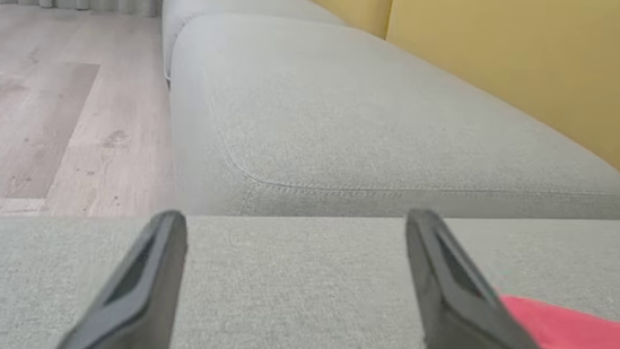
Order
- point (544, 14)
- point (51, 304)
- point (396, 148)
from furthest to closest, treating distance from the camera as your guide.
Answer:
point (544, 14) → point (396, 148) → point (51, 304)

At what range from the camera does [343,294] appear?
0.315 meters

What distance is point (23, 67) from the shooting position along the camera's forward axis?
2022mm

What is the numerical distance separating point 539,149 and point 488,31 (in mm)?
507

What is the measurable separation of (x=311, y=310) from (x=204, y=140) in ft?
1.477

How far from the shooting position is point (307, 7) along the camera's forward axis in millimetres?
1897

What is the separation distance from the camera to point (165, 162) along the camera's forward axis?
4.604 feet

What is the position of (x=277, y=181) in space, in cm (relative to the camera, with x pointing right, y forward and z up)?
(-3.5, 57.5, -0.7)

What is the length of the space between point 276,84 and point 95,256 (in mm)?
530

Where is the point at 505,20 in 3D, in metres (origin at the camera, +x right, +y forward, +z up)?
(0.384, 1.100, 0.303)

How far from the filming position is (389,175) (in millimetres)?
609

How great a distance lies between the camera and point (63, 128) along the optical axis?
1526 mm

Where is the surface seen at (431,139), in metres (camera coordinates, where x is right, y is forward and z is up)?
(0.149, 0.682, 0.043)

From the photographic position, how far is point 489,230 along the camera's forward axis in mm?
441

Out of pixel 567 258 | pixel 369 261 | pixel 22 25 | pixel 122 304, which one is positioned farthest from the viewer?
pixel 22 25

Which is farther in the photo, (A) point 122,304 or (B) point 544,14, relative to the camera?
(B) point 544,14

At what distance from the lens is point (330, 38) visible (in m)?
1.260

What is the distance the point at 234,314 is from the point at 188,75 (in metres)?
0.850

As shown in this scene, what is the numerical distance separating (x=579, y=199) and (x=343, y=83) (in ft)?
1.216

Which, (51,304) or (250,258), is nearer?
(51,304)

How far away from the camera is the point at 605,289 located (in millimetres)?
354

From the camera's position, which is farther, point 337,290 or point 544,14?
point 544,14

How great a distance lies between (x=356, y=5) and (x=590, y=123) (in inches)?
44.86
